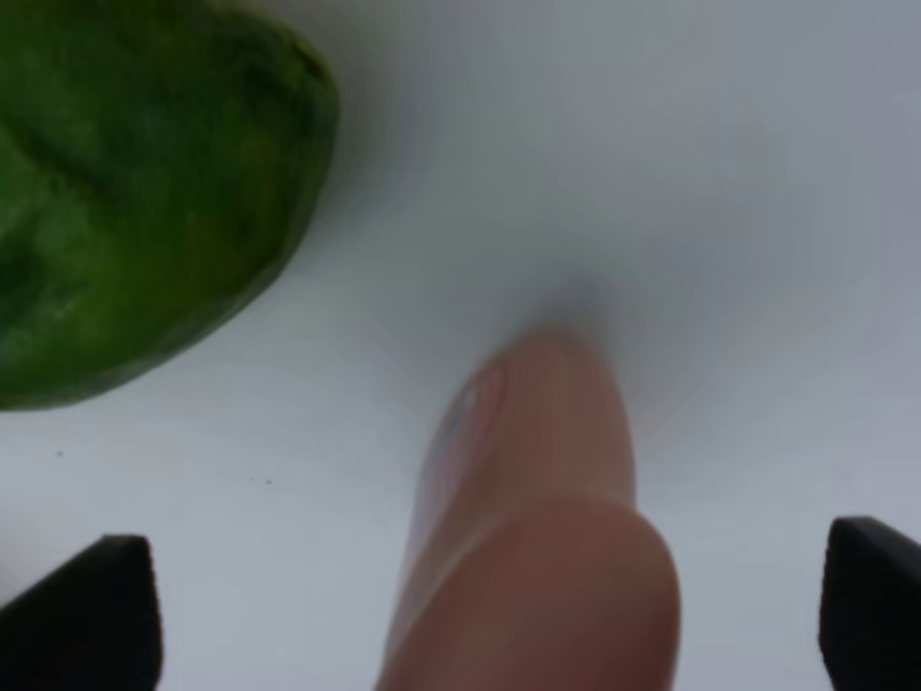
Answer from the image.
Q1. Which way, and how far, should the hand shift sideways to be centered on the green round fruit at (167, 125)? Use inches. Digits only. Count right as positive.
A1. -1.7

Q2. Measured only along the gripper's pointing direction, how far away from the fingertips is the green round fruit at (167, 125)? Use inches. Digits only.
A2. 1.1

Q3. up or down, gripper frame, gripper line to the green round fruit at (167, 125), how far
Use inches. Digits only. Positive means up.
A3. +2.2

